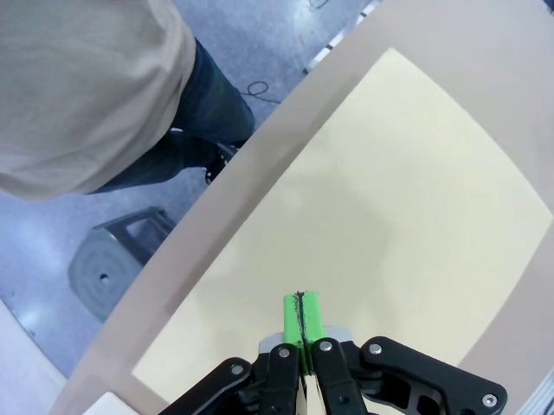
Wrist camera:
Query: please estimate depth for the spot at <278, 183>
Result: 20.9cm.
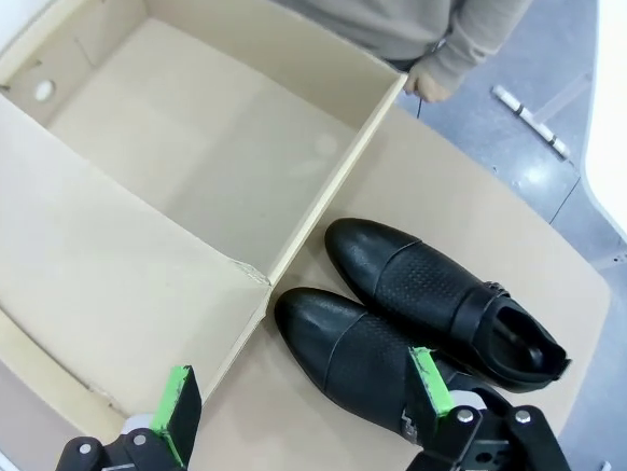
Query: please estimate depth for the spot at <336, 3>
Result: 48.2cm.
